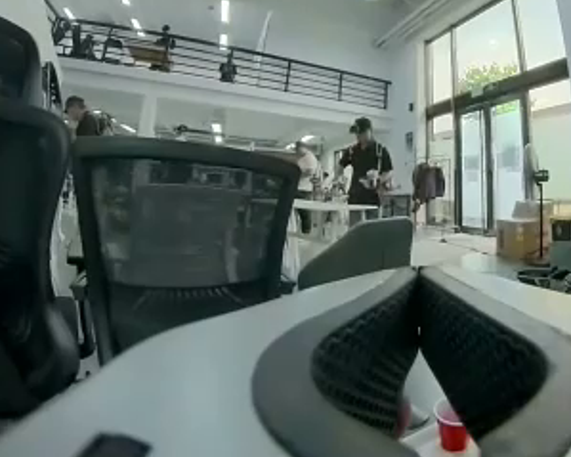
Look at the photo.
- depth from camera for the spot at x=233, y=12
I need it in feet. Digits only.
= 15
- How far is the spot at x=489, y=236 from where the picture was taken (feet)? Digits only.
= 13
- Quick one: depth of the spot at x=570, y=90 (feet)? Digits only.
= 7
